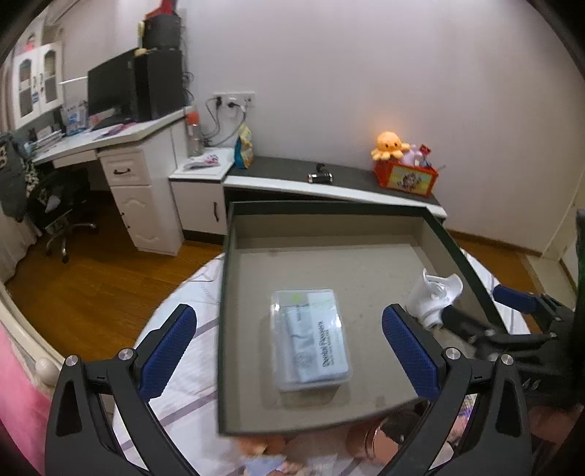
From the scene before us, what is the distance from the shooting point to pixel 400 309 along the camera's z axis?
0.317ft

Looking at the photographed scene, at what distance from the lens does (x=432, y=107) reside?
0.932 m

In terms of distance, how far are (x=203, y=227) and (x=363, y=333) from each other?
3.822ft

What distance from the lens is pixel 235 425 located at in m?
0.132

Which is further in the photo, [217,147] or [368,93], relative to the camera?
[217,147]

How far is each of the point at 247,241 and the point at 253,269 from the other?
4.3 cm

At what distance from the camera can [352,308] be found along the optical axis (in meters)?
0.227

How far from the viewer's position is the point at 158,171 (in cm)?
91.2

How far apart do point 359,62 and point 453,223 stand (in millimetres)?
1350

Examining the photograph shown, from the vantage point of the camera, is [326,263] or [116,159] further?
[116,159]

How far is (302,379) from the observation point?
143 millimetres

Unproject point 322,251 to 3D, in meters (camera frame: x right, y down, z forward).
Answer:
(0.045, 0.013, 0.286)

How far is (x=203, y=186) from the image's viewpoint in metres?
1.025

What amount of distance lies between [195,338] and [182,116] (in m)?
1.211

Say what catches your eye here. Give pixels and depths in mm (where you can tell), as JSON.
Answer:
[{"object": "big flat tray", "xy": [227, 293]}, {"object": "white desk", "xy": [121, 136], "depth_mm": 692}]

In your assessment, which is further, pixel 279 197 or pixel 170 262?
pixel 170 262

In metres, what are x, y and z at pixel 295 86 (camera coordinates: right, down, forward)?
(0.048, -0.817, 0.994)

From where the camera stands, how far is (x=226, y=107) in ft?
3.559
